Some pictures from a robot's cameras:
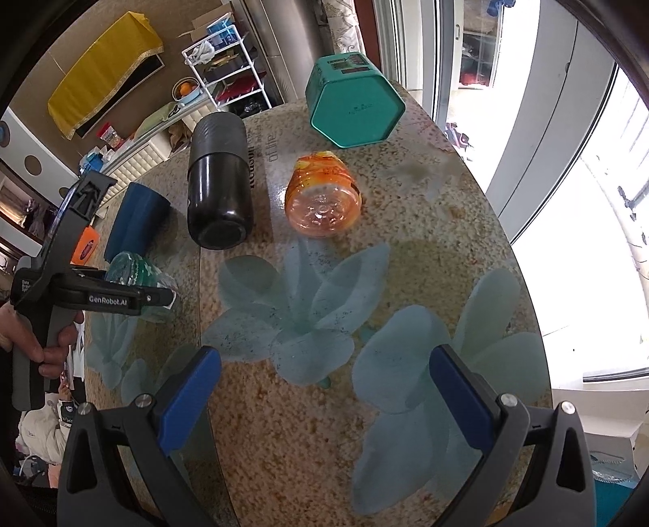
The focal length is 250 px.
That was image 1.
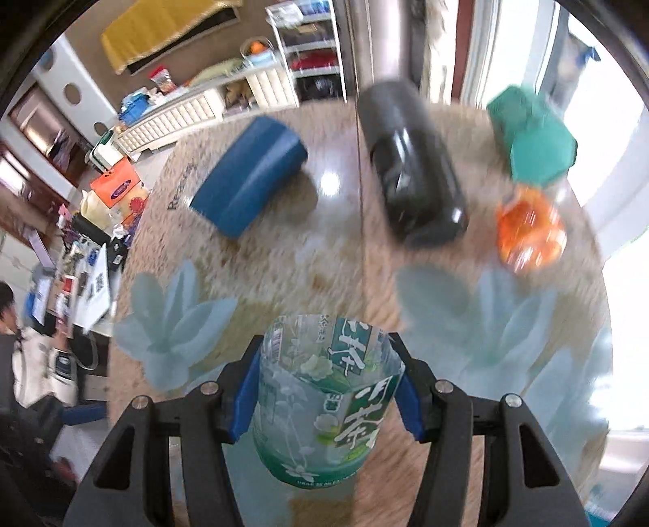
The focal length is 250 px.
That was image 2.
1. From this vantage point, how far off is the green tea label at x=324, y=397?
76 mm.
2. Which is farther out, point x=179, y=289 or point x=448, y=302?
Point x=179, y=289.
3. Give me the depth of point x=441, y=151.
166 mm.
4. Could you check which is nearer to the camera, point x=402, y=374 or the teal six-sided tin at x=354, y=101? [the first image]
Point x=402, y=374.
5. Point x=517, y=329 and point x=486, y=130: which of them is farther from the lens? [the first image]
Point x=486, y=130.
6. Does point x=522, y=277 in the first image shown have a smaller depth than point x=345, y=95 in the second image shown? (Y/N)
Y.
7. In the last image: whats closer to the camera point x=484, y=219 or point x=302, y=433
Point x=302, y=433.
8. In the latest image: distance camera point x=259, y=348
105 mm.
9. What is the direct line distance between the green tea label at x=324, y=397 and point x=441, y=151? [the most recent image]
190 mm.
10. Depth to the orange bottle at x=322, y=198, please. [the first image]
190 mm.
